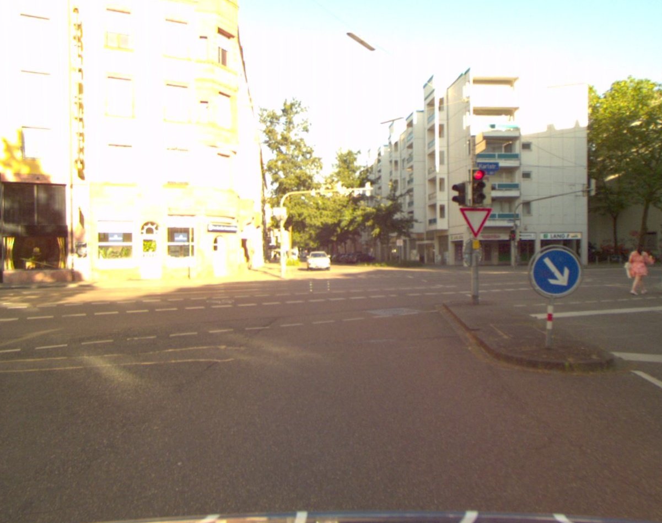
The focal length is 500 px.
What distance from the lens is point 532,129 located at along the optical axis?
4874cm

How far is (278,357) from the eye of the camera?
7.59 metres

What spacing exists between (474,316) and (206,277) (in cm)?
1976

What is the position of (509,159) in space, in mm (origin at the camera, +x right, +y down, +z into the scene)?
(16206, -9332, 47100)

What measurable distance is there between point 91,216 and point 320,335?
20222 mm

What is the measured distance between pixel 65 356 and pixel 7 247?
23.1 meters

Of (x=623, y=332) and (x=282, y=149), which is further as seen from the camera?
(x=282, y=149)

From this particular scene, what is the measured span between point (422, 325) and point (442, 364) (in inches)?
129

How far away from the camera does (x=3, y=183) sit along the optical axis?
76.3ft

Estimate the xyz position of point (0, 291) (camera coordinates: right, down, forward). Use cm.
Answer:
(-1445, 131, 2106)

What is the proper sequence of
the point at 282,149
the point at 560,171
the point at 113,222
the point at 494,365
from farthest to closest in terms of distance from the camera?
the point at 282,149 > the point at 560,171 > the point at 113,222 > the point at 494,365

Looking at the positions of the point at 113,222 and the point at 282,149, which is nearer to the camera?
the point at 113,222

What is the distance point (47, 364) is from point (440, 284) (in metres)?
18.0

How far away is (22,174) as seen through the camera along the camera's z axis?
2340cm

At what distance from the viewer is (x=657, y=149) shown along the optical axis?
58.1m

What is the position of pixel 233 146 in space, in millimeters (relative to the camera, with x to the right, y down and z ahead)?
(-5885, -6771, 29445)

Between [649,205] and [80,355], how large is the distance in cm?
5816

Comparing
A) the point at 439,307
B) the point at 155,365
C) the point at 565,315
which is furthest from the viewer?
the point at 439,307

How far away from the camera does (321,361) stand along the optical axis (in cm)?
730

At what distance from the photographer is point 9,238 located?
76.9 feet

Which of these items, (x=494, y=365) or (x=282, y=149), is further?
(x=282, y=149)

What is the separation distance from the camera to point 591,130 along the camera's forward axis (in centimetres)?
5280

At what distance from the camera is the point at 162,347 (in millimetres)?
8269
